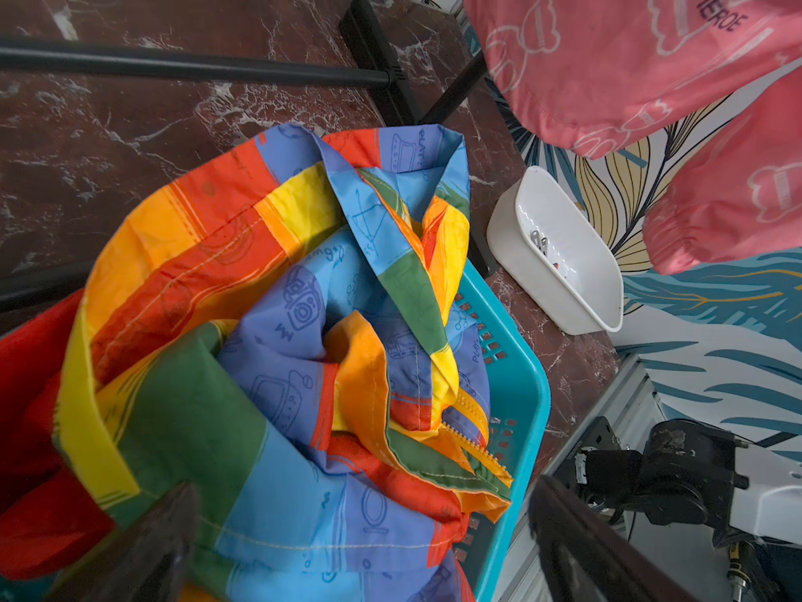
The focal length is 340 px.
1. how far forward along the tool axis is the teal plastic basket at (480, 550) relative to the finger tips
I'd say 6.3 cm.
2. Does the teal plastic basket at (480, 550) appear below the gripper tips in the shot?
Yes.
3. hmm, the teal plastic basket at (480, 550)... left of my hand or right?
The teal plastic basket at (480, 550)? right.
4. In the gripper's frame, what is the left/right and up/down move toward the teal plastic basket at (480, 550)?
It's 7.5 cm right and 14.6 cm down.
